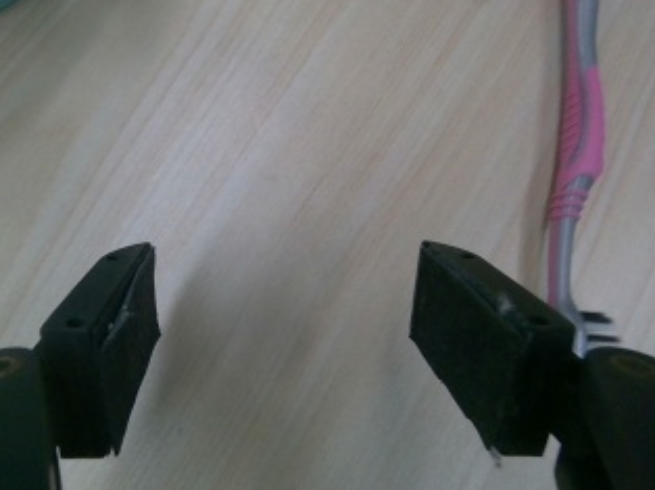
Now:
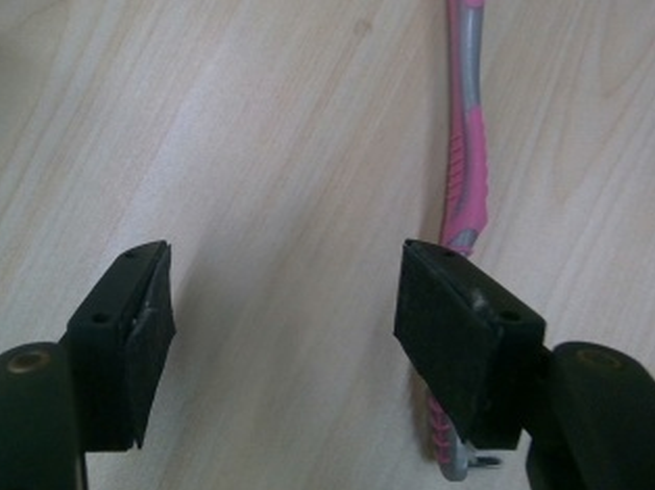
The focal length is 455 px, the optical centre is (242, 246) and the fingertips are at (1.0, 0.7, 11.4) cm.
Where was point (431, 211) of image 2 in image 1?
[542, 162]
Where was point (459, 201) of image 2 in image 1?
[575, 149]
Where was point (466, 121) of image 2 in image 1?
[582, 79]
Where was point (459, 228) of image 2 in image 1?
[576, 173]
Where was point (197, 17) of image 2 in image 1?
out of view
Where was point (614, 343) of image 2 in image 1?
out of view
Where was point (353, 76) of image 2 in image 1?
[471, 37]
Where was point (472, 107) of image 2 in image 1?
[588, 67]
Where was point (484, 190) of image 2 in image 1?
[601, 140]
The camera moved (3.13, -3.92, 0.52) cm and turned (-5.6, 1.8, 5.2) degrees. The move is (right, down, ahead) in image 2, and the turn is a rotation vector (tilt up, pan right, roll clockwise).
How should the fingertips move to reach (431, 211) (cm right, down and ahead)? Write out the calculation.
Same point in image 1: (542, 162)
Lens distortion: small
With the camera's turn undone = (542, 162) rotated by (5.6, -1.8, -5.2) degrees = (518, 91)
Parallax in y = 91 − 211 = -120 px
Pixels from centre = 91 − 246 = -155 px
Depth = (focal length × move down − pixels from centre × move ahead) ÷ parallax = (455 × (-3.92) − (-155) × 0.52) ÷ (-120) = (-1783.6 − (-80.6)) ÷ (-120) = -1703 ÷ (-120) = 14.2 cm
Right of the camera = (x − centre x) × depth ÷ focal length = (431 − 242) × 14.2 ÷ 455 = 5.9 cm
Down from the camera = (y − centre y) × depth ÷ focal length = (211 − 246) × 14.2 ÷ 455 = -1.1 cm
From the fingertips = (right, down, depth) − fingertips = (5.9, -1.1, 14.2) − (1.0, 0.7, 11.4) = (4.9, -1.8, 2.8) cm
Would the fingertips close on that exact spot? no
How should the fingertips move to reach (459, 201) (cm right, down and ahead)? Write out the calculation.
Same point in image 1: (575, 149)
Lens distortion: small
With the camera's turn undone = (575, 149) rotated by (5.6, -1.8, -5.2) degrees = (551, 74)
Parallax in y = 74 − 201 = -127 px
Pixels from centre = 74 − 246 = -172 px
Depth = (focal length × move down − pixels from centre × move ahead) ÷ parallax = (455 × (-3.92) − (-172) × 0.52) ÷ (-127) = (-1783.6 − (-89.44)) ÷ (-127) = -1694.16 ÷ (-127) = 13.3 cm
Right of the camera = (x − centre x) × depth ÷ focal length = (459 − 242) × 13.3 ÷ 455 = 6.3 cm
Down from the camera = (y − centre y) × depth ÷ focal length = (201 − 246) × 13.3 ÷ 455 = -1.3 cm
From the fingertips = (right, down, depth) − fingertips = (6.3, -1.3, 13.3) − (1.0, 0.7, 11.4) = (5.3, -2.0, 1.9) cm
Would the fingertips close on that exact spot? no
